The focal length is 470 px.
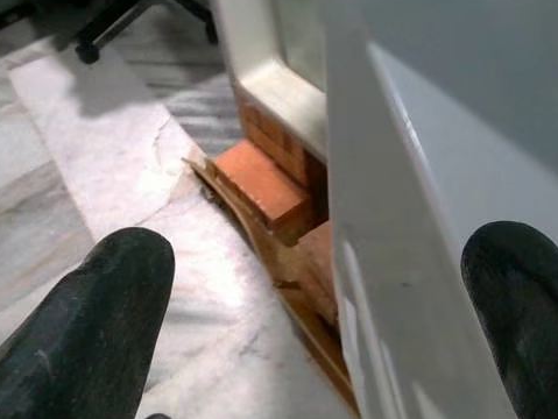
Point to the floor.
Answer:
[92, 238]

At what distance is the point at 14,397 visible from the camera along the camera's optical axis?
5.4 centimetres

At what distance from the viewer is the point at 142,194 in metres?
0.99

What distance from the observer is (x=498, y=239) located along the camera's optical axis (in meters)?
0.09

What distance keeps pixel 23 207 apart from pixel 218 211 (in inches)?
16.94

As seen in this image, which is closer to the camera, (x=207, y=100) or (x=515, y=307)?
(x=515, y=307)

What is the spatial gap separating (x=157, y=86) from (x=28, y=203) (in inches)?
16.18

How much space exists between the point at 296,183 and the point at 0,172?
0.70 metres

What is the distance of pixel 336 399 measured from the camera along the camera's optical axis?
2.345 feet

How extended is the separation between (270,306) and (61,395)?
772mm

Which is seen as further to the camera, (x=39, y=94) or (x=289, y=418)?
(x=39, y=94)

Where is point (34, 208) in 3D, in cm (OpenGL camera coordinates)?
(-51.9, 0.0, -101.1)

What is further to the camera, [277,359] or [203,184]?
[203,184]

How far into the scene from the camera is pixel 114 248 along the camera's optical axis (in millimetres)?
86

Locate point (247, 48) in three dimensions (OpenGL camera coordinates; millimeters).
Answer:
(-49, 254, -753)

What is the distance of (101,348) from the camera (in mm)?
67

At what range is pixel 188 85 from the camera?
1.18 meters

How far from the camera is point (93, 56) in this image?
1270 millimetres
